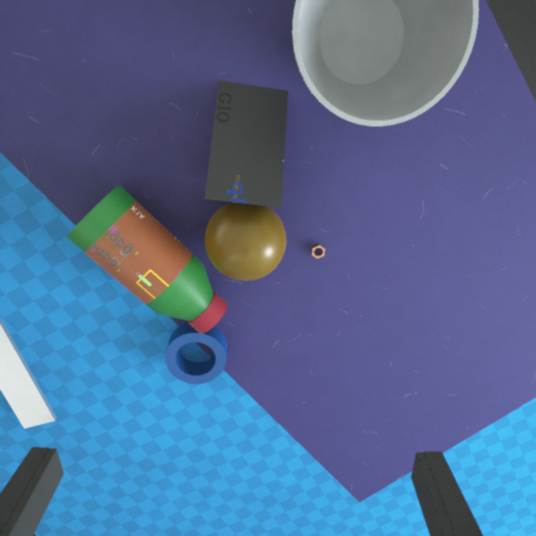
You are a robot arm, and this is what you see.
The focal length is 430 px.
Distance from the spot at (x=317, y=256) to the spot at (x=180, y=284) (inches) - 4 inches
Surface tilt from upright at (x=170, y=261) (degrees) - 45°
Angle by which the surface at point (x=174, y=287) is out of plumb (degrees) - 72°
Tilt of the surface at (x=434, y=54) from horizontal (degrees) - 66°
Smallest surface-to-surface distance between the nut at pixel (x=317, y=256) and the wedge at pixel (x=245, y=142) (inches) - 2 inches
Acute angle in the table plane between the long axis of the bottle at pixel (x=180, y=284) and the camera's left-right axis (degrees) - 48°
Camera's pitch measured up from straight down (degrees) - 22°
